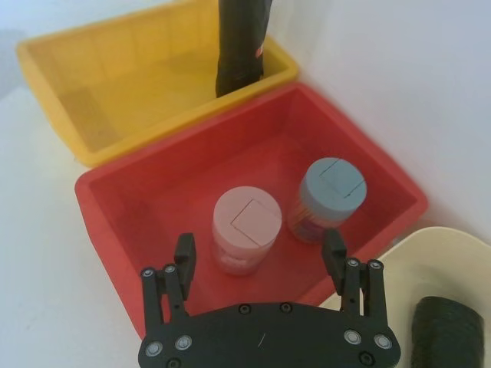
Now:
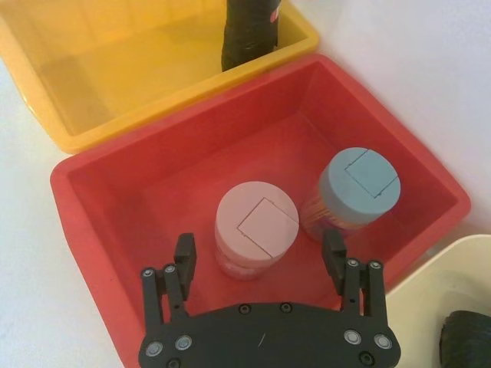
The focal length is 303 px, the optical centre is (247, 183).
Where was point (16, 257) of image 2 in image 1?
[38, 260]
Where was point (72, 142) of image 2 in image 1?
[92, 157]
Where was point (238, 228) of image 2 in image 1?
[232, 223]
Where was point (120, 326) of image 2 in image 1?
[135, 306]
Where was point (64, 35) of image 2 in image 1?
[79, 70]
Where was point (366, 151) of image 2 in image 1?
[337, 160]
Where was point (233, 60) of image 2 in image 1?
[226, 89]
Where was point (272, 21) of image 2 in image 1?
[258, 56]
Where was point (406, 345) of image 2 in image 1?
hidden
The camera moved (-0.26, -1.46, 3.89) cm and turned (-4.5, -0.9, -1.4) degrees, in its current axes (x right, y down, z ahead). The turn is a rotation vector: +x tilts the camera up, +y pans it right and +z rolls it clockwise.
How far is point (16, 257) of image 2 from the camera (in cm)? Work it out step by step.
In image 1: (38, 260)
Lens distortion: small
With the camera's turn undone = (38, 260) rotated by (4.5, 0.9, 1.4) degrees = (47, 230)
Parallax in x = 47 - 16 = 31 px
Pixels from centre = 47 - 247 = -200 px
Depth = (focal length * move right - pixels from centre * move ahead) / parallax = (303 * (-0.26) - (-200) * 3.89) / 31 = (-78.78 - (-778)) / 31 = 699.22 / 31 = 22.6 cm
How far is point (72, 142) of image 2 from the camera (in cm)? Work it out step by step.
In image 1: (92, 157)
Lens distortion: small
With the camera's turn undone = (92, 157) rotated by (4.5, 0.9, 1.4) degrees = (97, 129)
Parallax in x = 97 - 72 = 25 px
Pixels from centre = 97 - 247 = -150 px
Depth = (focal length * move right - pixels from centre * move ahead) / parallax = (303 * (-0.26) - (-150) * 3.89) / 25 = (-78.78 - (-583.5)) / 25 = 504.72 / 25 = 20.2 cm
